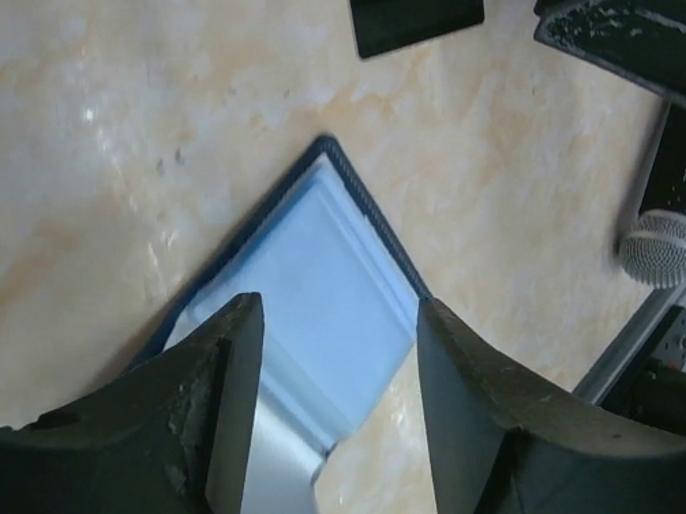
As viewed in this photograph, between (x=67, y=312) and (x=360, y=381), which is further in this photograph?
(x=360, y=381)

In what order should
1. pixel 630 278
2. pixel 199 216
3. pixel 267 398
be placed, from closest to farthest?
1. pixel 199 216
2. pixel 267 398
3. pixel 630 278

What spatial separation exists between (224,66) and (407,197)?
10.4 centimetres

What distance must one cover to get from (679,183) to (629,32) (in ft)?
0.742

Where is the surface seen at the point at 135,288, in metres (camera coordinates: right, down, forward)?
(-0.063, 0.009, 0.177)

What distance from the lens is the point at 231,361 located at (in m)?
0.107

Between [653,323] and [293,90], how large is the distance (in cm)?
43.8

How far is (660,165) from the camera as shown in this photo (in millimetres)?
421

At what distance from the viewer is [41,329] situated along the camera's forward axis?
0.160m

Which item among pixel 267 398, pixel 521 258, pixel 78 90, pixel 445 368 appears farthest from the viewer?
pixel 521 258

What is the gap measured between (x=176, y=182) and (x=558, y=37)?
160 mm

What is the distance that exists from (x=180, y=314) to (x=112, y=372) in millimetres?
26

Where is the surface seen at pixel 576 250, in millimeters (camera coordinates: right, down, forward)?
(151, -5, 383)

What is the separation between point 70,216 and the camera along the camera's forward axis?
160 mm

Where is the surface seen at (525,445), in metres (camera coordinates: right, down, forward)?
(0.019, 0.020, 0.064)

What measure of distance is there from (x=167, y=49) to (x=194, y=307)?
79mm

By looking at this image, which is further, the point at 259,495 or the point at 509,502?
the point at 259,495

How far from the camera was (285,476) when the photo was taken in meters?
0.224

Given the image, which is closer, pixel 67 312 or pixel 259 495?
pixel 67 312

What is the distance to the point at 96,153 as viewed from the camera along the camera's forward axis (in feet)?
0.529

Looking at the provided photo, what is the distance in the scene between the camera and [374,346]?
24.3 centimetres

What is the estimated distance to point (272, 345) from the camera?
20.6 cm

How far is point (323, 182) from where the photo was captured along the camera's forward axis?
21.0 cm
